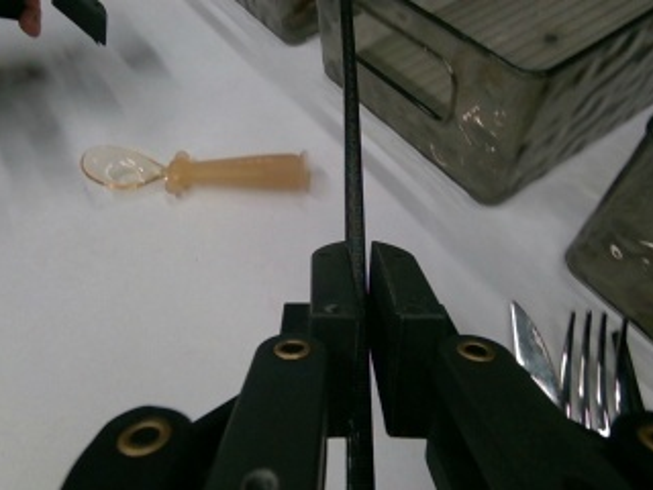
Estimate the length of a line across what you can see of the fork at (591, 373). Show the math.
Actual size ≈ 2.7 cm
Endpoints: (560, 379), (631, 367)
Size in the image = √((631 - 560)² + (379 - 367)²) = 72 px
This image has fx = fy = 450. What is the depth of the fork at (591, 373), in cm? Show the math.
Depth = focal length · actual size / size in the image = 450 · 2.7 / 72 = 16.9 cm
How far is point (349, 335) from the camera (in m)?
0.074
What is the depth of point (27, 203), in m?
0.262
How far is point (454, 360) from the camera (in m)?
0.066
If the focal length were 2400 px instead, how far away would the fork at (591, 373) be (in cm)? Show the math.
Depth = focal length · actual size / size in the image = 2400 · 2.7 / 72 = 90.0 cm
